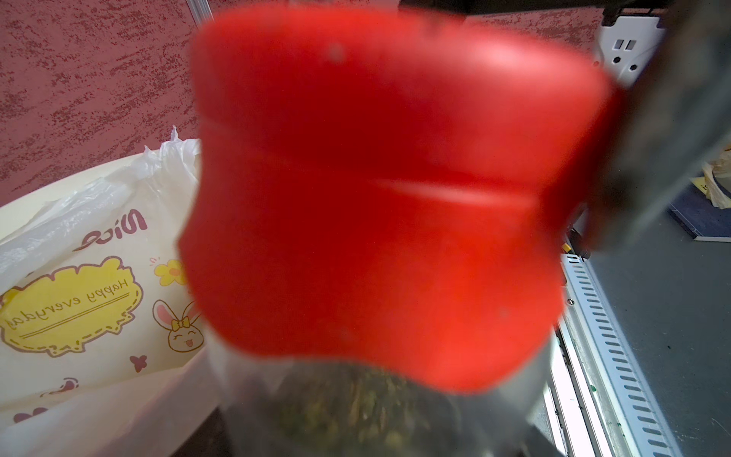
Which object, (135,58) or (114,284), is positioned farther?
(135,58)

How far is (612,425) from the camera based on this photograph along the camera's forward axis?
0.317 m

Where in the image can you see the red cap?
(380, 197)

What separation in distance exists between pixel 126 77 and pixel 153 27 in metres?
0.127

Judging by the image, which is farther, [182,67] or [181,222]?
[182,67]

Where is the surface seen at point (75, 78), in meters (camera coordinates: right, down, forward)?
(-0.467, -0.225, 0.416)

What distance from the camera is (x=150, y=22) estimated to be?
52.6 centimetres

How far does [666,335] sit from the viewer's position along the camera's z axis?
1.254ft

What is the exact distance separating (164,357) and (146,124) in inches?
18.85

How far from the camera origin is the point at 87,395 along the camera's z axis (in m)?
0.133

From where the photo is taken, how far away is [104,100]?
0.455 meters

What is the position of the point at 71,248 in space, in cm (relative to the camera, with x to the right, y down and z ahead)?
(-24.4, 1.7, 21.5)

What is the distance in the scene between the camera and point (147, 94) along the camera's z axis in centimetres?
52.8

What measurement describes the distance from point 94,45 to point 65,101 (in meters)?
0.109

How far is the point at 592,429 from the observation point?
317mm

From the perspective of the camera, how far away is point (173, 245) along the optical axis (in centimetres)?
30.0

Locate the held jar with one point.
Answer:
[348,415]

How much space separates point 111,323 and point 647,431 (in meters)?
0.605

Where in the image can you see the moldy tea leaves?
[371, 396]

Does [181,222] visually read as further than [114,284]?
Yes
